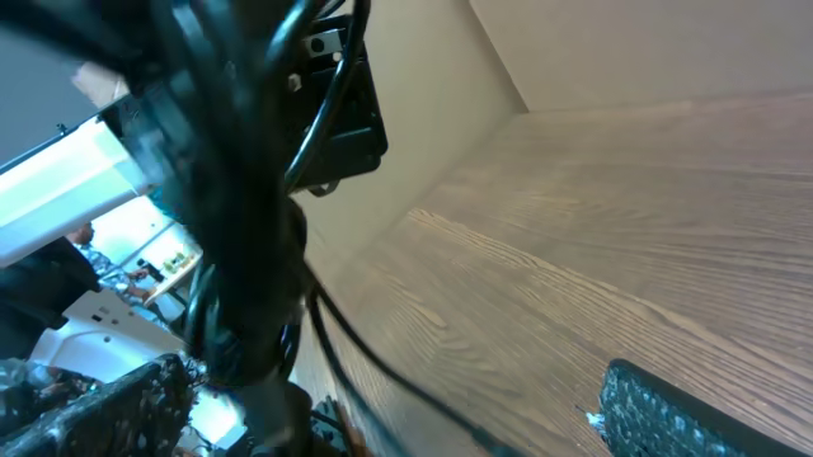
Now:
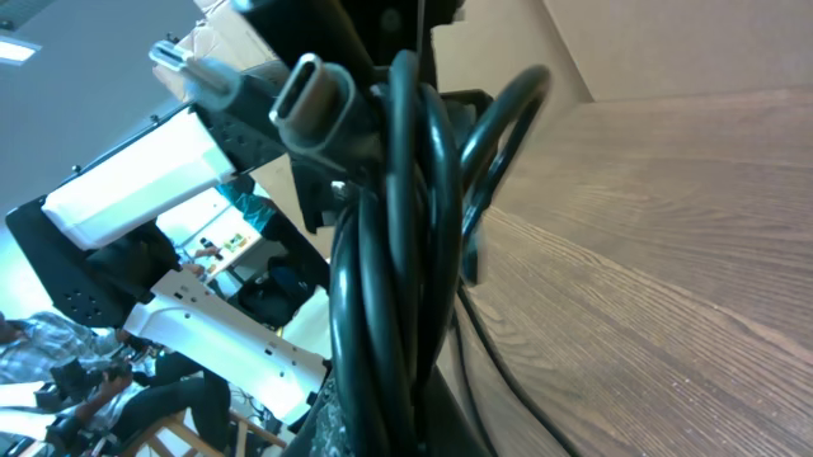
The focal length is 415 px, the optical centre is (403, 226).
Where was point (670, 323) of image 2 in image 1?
[599, 317]
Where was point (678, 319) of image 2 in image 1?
[606, 313]
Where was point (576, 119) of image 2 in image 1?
[512, 130]
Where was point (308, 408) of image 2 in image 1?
[243, 429]
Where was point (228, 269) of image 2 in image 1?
[169, 291]
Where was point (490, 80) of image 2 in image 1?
[431, 92]
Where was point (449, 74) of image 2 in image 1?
[389, 86]
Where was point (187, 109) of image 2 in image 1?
[95, 118]
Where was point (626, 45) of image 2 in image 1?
[554, 59]
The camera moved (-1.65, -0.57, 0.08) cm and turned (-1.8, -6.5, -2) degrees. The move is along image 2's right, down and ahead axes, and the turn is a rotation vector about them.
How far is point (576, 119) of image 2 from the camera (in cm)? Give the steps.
In image 1: (512, 130)
Lens distortion: small
Corrected for the turn = (512, 130) rotated by (1.8, 6.5, 2) degrees = (569, 117)
Shift in x = 569 − 576 = -7 px, too small to triangulate
Depth ≈ 98.5 cm
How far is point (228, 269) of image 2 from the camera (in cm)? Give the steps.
In image 1: (169, 291)
Lens distortion: small
Corrected for the turn = (169, 291) rotated by (1.8, 6.5, 2) degrees = (227, 268)
Shift in x = 227 − 228 = -1 px, too small to triangulate
Depth ≈ 346.8 cm
